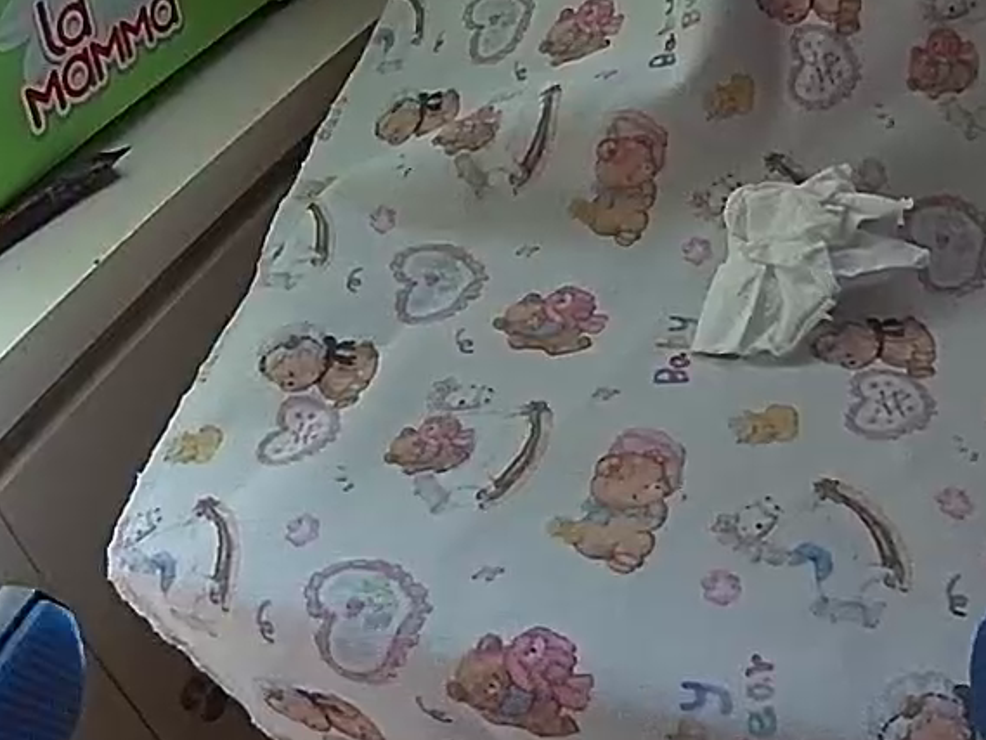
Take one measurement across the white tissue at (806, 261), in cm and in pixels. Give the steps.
Real size ≈ 6.2 cm
Edges: (713, 281), (906, 241)
Size in the image = √((906 − 713)² + (281 − 241)²) = 197 px
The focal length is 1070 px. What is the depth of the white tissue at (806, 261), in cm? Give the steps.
Depth = focal length × real size ÷ size in the image = 1070 × 6.2 ÷ 197 = 33.7 cm
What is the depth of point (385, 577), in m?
0.257
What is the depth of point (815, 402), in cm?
28.8
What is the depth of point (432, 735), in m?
0.252
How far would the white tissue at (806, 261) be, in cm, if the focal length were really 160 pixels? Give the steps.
Depth = focal length × real size ÷ size in the image = 160 × 6.2 ÷ 197 = 5.0 cm
